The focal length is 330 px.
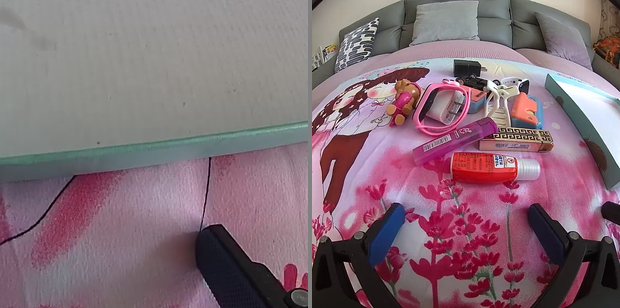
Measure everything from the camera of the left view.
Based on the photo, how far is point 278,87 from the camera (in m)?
0.141

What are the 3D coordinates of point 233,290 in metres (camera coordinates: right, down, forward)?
(0.025, 0.039, 0.089)

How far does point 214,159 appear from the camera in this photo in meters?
0.125

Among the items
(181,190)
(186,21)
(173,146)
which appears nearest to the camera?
(173,146)

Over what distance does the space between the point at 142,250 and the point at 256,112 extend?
0.072m

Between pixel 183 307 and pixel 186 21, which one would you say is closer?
pixel 183 307

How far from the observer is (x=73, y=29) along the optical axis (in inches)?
4.97

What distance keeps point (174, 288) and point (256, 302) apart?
0.035 meters

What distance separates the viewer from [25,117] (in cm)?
11.2

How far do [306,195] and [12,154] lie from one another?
11.8 cm

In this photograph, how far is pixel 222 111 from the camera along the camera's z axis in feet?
0.429

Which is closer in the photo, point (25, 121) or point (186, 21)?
point (25, 121)

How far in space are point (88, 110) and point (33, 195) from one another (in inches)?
1.44

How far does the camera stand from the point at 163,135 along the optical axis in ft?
0.400

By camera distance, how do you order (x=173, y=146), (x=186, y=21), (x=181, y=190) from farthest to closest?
(x=186, y=21), (x=181, y=190), (x=173, y=146)

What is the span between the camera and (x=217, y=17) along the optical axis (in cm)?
14.4

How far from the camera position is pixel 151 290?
104 mm

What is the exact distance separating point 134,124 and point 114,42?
0.117ft

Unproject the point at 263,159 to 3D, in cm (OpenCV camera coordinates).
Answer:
(4.5, 0.3, 13.1)

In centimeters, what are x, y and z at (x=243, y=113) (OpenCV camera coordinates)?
(3.7, -1.5, 13.3)

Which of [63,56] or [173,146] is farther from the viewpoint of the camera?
[63,56]

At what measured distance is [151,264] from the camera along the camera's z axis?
107 mm
